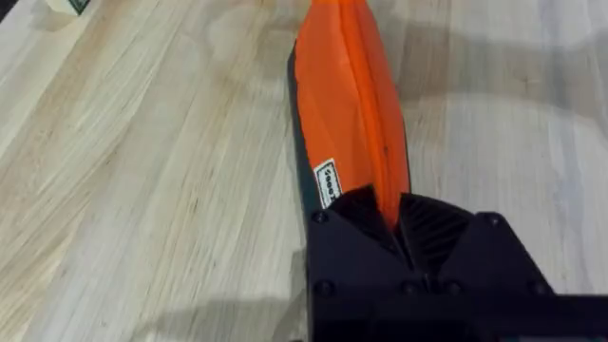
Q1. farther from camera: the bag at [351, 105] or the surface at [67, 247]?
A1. the surface at [67, 247]

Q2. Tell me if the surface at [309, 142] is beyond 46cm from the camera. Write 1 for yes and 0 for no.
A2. 0

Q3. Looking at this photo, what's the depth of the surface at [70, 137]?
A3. 30.5cm

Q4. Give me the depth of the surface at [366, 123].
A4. 19.2cm

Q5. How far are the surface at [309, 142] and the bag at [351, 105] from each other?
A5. 4.2cm

